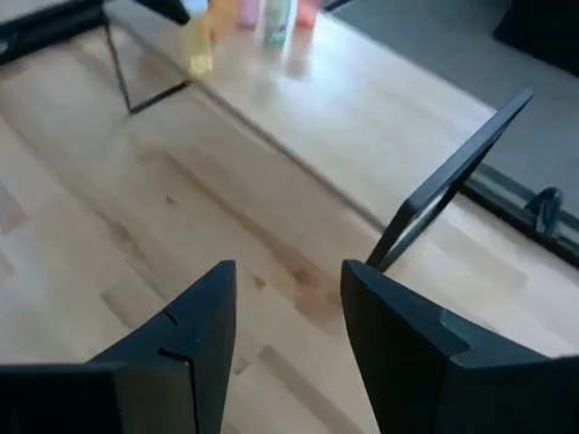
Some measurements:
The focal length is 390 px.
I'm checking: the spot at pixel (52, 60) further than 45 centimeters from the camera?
yes
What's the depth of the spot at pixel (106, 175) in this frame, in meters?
Somewhere near 0.465 meters.
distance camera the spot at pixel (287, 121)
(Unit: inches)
Looks like 13.7 inches.
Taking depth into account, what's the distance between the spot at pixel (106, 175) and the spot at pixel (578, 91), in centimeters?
That's roughly 254.2 centimeters.
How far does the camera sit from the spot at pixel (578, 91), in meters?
Looks like 2.188 meters.
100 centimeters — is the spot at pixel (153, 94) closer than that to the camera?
yes
